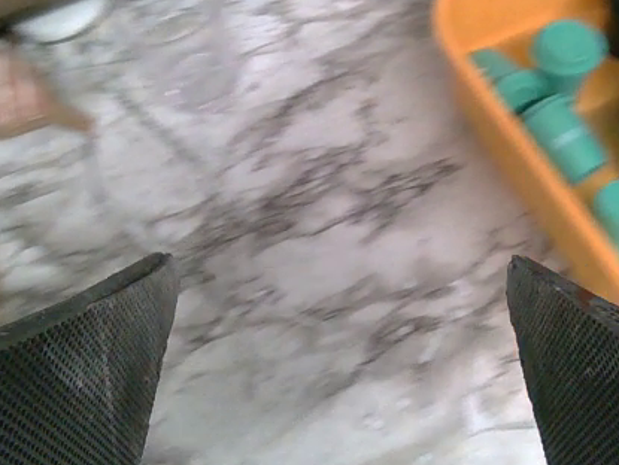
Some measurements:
1. Would you say point (x=172, y=333) sits under 60 cm away from the camera?
A) Yes
B) No
A) Yes
2. Depth order question: does point (x=333, y=324) come after point (x=236, y=161) going away from the camera?
A) No
B) Yes
A) No
3. Which object has the greater depth, point (x=276, y=69) or point (x=243, y=312)?
A) point (x=276, y=69)
B) point (x=243, y=312)
A) point (x=276, y=69)
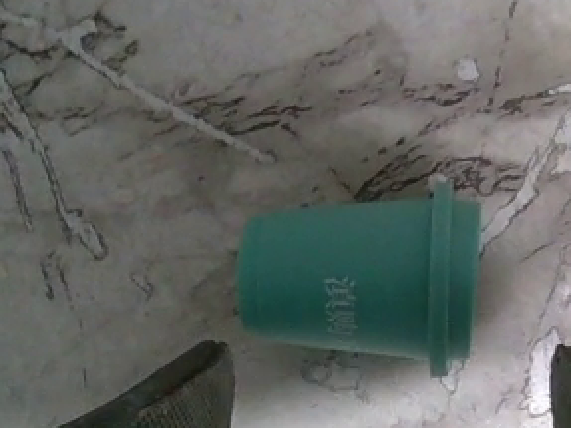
4. Would you say point (x=382, y=210) sits under 20 cm away from the camera?
A) Yes
B) No
A) Yes
5. Depth order question: does point (x=309, y=263) come after point (x=311, y=60) going away from the camera?
A) Yes
B) No
B) No
6. Which object has the greater depth, point (x=281, y=8) or point (x=564, y=427)?
A) point (x=564, y=427)
B) point (x=281, y=8)
B) point (x=281, y=8)
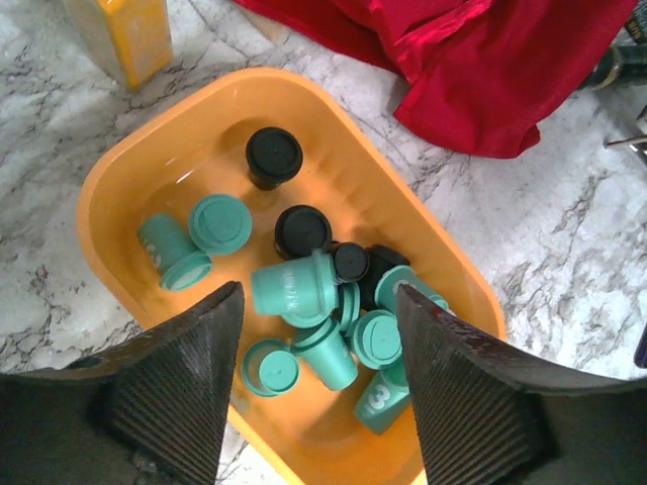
7. Would you say point (x=89, y=133) sits under 60 cm away from the camera?
A) Yes
B) No
A) Yes
8. Depth order question: does point (x=100, y=466) come after point (x=411, y=45) going away from the camera?
A) No
B) Yes
A) No
9. Which object has the greater depth, point (x=521, y=331) or point (x=101, y=138)?
A) point (x=101, y=138)
B) point (x=521, y=331)
B) point (x=521, y=331)
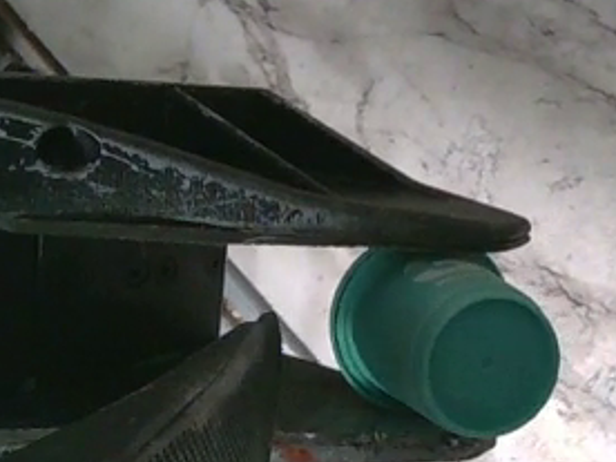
10. Would you say point (x=603, y=45) sits under 50 cm away from the camera?
A) No
B) Yes
B) Yes
11. Depth order question: does point (x=14, y=340) come after point (x=12, y=56) going away from the camera?
A) No
B) Yes
A) No
12. Which object has the greater depth, point (x=101, y=27) or point (x=206, y=226)?
A) point (x=101, y=27)
B) point (x=206, y=226)
A) point (x=101, y=27)
